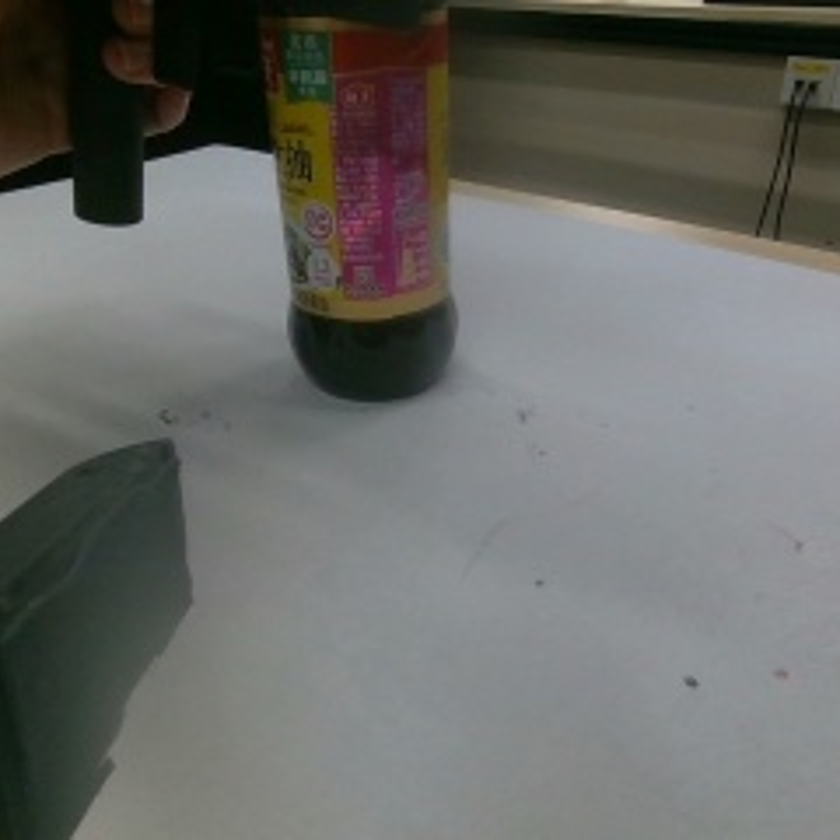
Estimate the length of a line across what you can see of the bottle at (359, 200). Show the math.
Actual size ≈ 5.6 cm
Endpoints: (281, 202), (445, 198)
Size in the image = √((445 − 281)² + (202 − 198)²) = 164 px
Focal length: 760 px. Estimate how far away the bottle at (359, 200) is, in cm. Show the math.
Distance = focal length × actual size / size in the image = 760 × 5.6 / 164 = 26.0 cm
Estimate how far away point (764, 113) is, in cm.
136.0
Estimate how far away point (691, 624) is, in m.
0.193
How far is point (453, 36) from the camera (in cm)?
157.9
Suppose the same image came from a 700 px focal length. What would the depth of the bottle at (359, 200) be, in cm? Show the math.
Distance = focal length × actual size / size in the image = 700 × 5.6 / 164 = 23.9 cm
